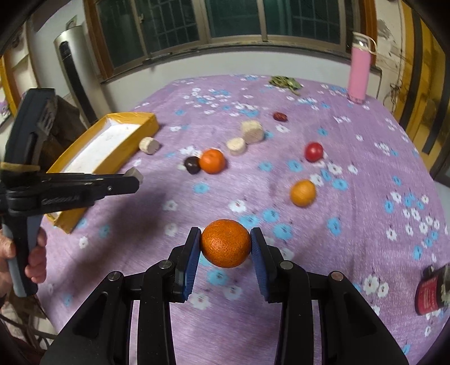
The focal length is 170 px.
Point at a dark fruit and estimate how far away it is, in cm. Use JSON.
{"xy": [191, 162], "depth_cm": 24.0}
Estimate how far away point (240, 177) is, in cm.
23.1
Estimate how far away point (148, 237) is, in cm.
18.9
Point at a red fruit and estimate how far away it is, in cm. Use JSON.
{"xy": [314, 150], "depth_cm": 22.1}
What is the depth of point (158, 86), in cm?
134.4
